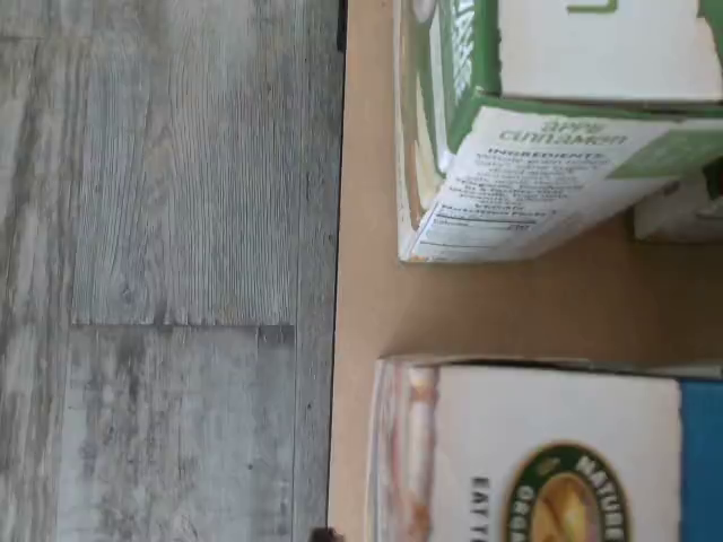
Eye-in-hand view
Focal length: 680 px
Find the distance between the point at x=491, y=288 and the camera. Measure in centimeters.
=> 32.1 centimeters
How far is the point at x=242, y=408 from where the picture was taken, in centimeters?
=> 39.2 centimeters
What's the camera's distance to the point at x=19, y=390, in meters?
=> 0.395 meters
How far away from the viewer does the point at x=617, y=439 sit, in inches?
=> 4.4 inches
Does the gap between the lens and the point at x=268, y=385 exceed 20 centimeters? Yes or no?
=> yes
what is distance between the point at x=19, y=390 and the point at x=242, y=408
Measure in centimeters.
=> 12.9 centimeters
